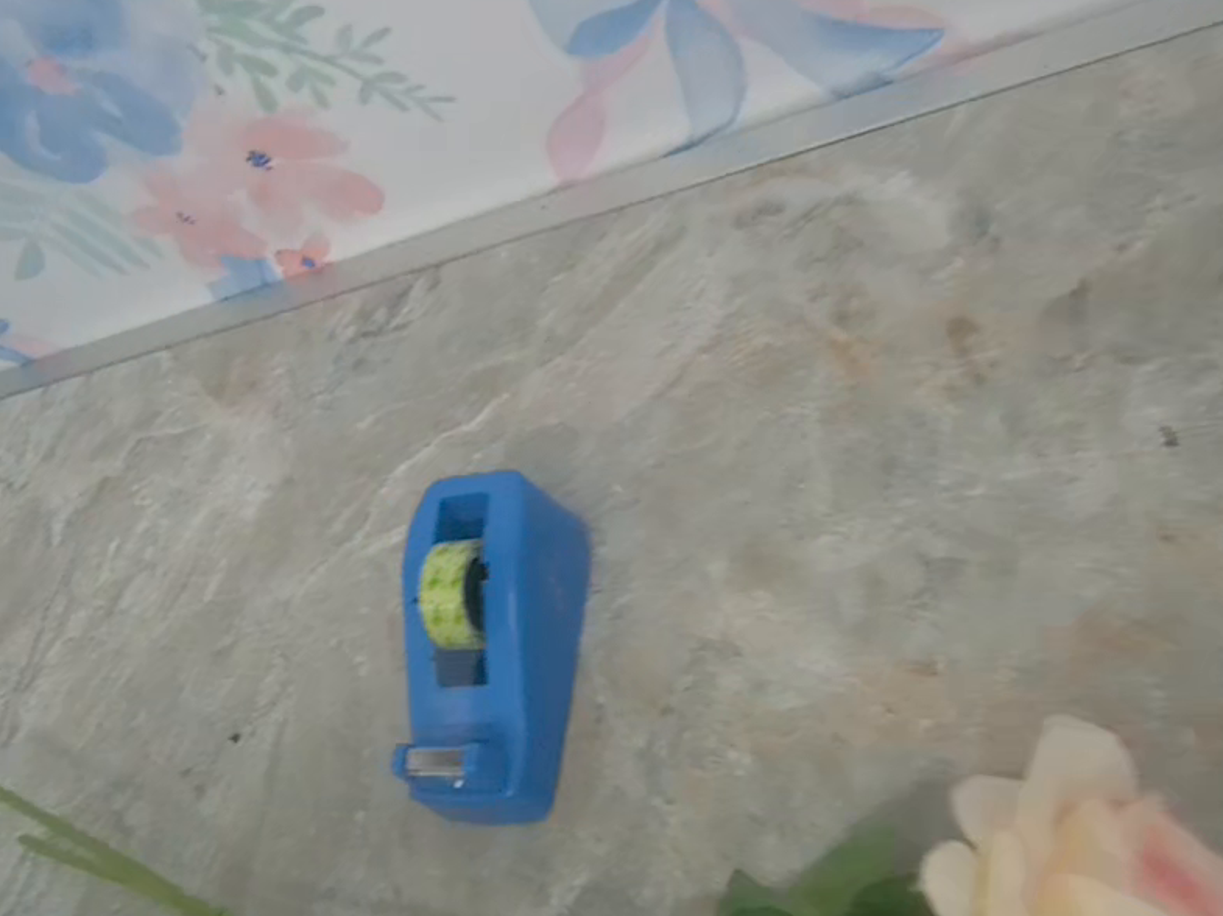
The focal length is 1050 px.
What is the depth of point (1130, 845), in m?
0.221
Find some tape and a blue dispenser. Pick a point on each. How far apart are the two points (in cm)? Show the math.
Tape: pixel (457, 560), depth ≈ 37.7 cm
Blue dispenser: pixel (488, 697), depth ≈ 38.2 cm
Offset in the image plane ≈ 4.8 cm
Depth offset = 38.2 - 37.7 = 0.5 cm
Straight-line distance = √(offset in the image plane² + depth offset²) = √(4.8² + 0.5²) = 4.8 cm
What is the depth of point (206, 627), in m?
0.504
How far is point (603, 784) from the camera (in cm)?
38.4
